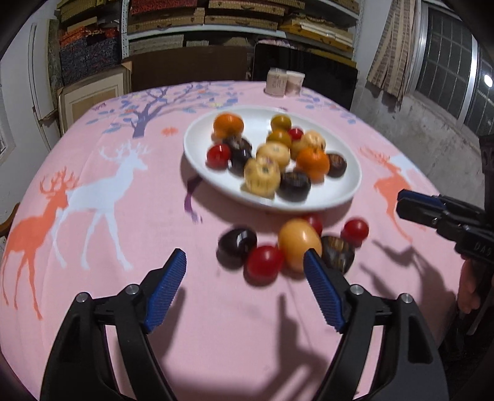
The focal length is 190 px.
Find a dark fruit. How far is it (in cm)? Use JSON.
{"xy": [237, 244], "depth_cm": 15.1}
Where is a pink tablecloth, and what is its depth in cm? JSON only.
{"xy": [123, 234], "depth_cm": 16.5}
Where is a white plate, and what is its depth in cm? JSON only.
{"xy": [346, 197], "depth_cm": 18.6}
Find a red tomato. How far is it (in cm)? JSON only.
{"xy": [264, 263], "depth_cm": 14.1}
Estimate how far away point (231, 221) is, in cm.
19.6
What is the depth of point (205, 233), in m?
0.182
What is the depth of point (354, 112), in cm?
149.9
